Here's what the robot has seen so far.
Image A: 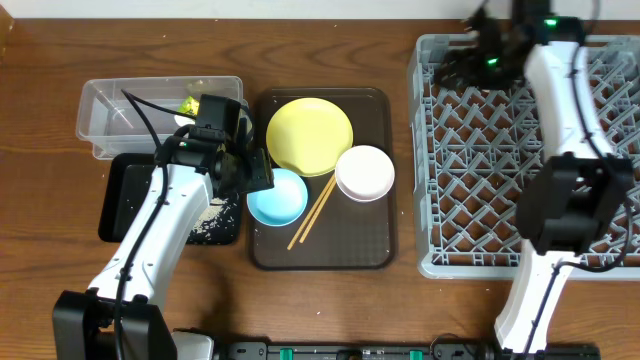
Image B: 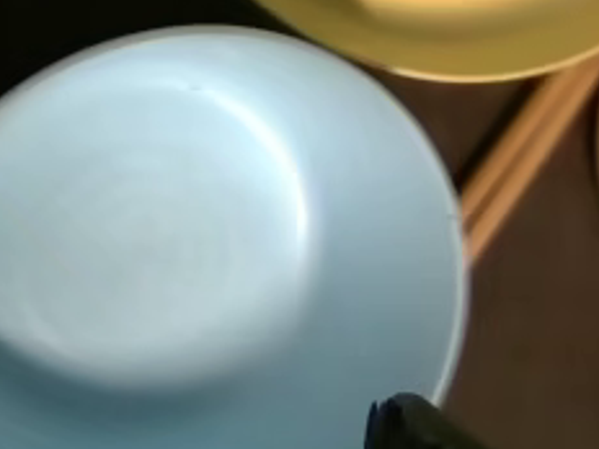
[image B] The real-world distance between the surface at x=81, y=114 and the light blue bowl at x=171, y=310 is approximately 6 centimeters.
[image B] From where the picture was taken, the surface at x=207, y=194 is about 20 centimeters away.
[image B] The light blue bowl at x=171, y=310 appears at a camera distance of 21 centimeters.
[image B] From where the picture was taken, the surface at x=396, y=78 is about 22 centimeters away.
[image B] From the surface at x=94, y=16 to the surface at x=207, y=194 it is 5 centimeters.
